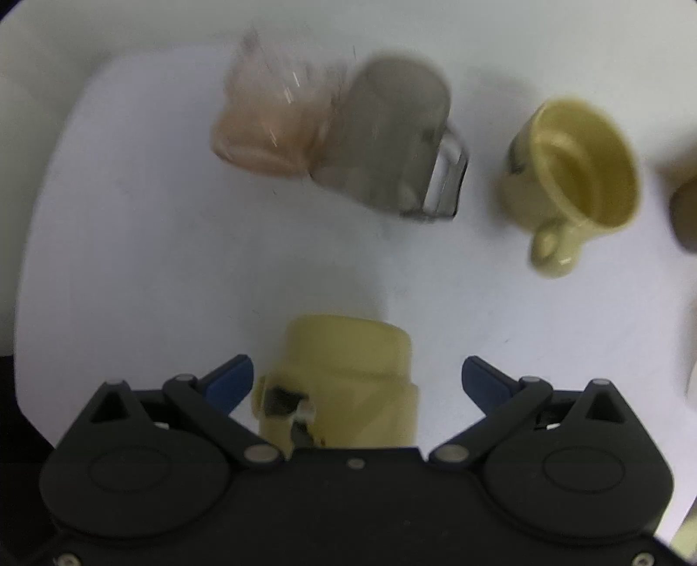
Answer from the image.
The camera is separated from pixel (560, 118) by 15.6 centimetres.
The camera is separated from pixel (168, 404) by 7.7 centimetres.
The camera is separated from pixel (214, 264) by 21.7 centimetres.
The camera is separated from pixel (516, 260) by 20.3 centimetres.
